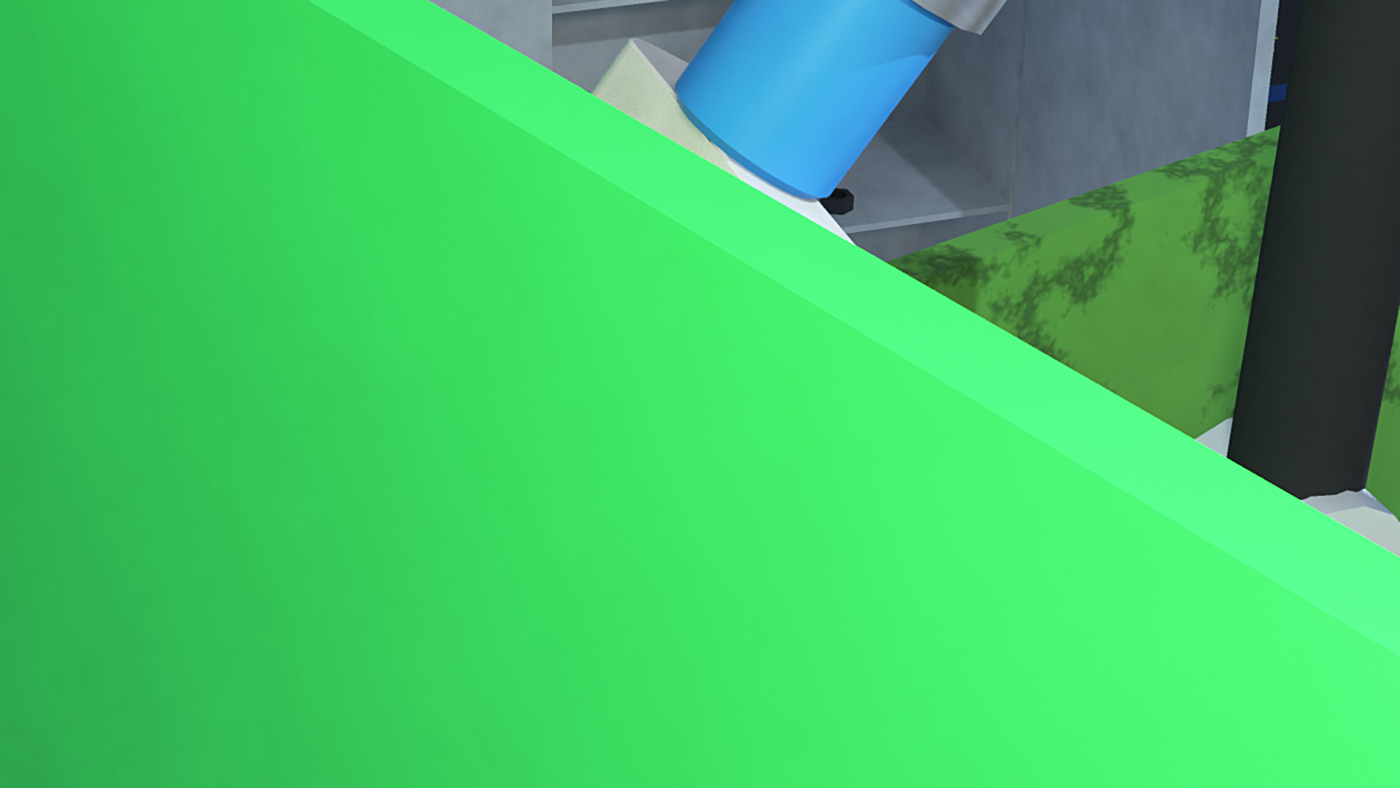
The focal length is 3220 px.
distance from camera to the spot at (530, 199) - 0.612 metres
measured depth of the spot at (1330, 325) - 1.194 metres
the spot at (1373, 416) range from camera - 1.225 metres
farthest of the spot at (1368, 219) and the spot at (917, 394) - The spot at (1368, 219)
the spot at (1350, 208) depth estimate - 1.171 metres
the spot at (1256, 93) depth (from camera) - 2.358 metres
